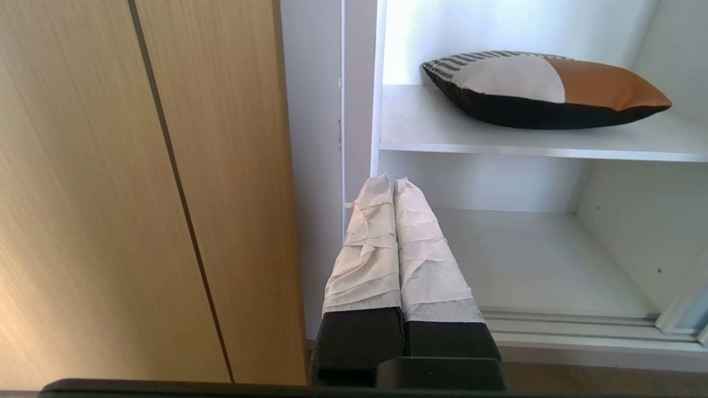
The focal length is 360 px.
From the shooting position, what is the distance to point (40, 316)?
771 mm

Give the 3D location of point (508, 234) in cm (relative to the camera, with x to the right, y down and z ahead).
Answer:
(49.7, 9.8, 116.5)

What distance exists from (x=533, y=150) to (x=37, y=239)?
0.98 meters

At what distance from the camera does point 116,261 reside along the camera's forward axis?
697 mm

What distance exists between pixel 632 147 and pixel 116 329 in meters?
1.16

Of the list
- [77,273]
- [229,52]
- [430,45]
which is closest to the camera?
[229,52]

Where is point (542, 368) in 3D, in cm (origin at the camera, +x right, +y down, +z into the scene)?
(47.4, 41.6, 90.4)

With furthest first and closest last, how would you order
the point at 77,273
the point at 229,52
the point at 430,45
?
the point at 430,45
the point at 77,273
the point at 229,52

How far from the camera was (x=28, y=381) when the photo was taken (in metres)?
0.87

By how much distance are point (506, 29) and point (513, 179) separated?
0.47m

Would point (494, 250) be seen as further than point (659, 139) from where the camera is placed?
Yes

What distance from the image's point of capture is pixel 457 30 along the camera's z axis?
99.5 centimetres

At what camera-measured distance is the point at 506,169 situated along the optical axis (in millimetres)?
1186

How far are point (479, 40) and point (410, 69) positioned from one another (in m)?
0.21

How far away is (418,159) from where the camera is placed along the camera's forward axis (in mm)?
1164

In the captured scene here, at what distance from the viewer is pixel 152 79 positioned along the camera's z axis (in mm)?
526

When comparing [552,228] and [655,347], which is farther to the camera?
[552,228]

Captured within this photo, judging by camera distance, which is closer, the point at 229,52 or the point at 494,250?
the point at 229,52

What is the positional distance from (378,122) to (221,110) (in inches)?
11.13

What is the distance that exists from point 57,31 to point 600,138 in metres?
0.98

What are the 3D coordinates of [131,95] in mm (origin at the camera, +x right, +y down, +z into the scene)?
(-341, -166, 540)

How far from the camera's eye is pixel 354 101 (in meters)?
0.62

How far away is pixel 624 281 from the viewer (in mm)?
996
